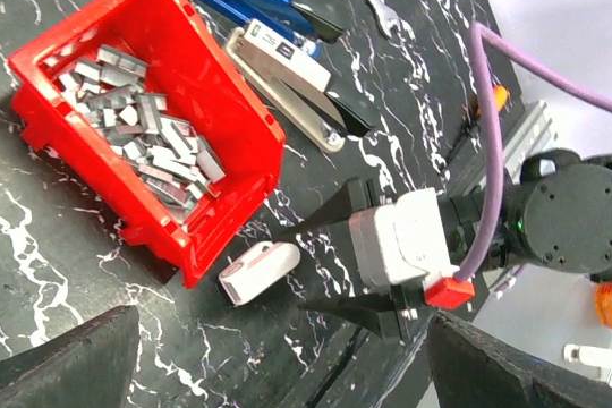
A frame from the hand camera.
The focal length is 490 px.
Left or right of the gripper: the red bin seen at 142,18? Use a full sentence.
With the gripper as reference, the red bin sits to the left.
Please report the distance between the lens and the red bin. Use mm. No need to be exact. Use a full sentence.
From the lens, the red bin is about 336 mm away.
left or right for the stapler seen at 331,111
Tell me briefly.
The stapler seen at 331,111 lies to the gripper's right.
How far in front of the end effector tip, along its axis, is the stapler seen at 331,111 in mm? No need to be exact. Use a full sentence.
The approach-axis offset between the TCP and the stapler seen at 331,111 is 307 mm.
